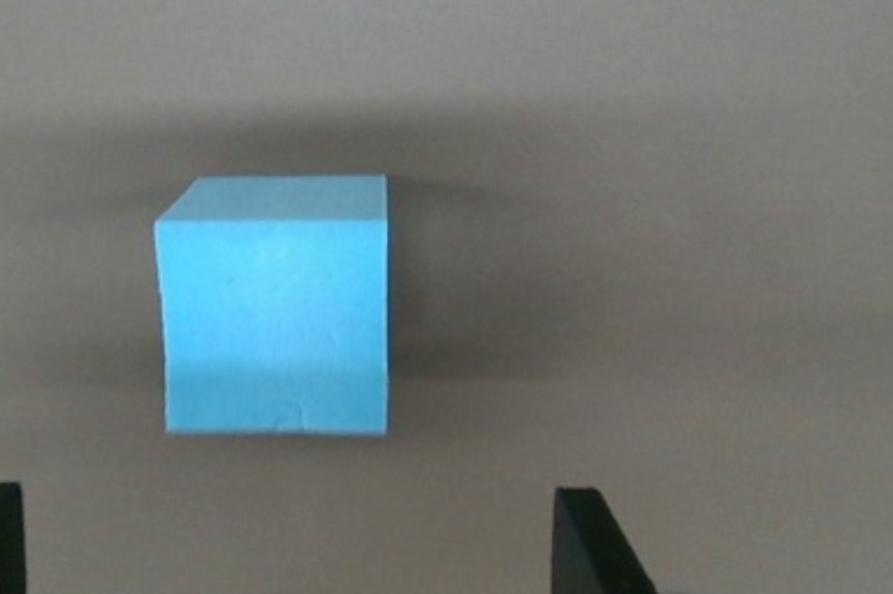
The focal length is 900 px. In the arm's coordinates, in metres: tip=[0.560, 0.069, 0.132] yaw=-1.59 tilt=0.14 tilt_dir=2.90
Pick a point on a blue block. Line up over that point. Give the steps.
Blue block: pixel (272, 265)
Spot straight below the gripper: (317, 339)
Offset right in the image ≈ -0.011 m
Offset up in the image ≈ 0.021 m
Image right, in the arm's axes = (cos(yaw), sin(yaw)) = (cos(-1.59), sin(-1.59)) = (-0.019, -1.000)
Image up, in the arm's axes = (-sin(yaw), cos(yaw)) = (1.000, -0.019)
Move = offset right × image right + offset up × image up = -0.011 × (-0.019, -1.000) + 0.021 × (1.000, -0.019) = (0.021, 0.011) m
Target = tip + move = (0.560, 0.069) + (0.021, 0.011) = (0.581, 0.080) m
Length of the move = √(0.021² + 0.011²) = 0.024 m
Lined up already (within 0.02 m)? 0.024 ≥ 0.02, so no
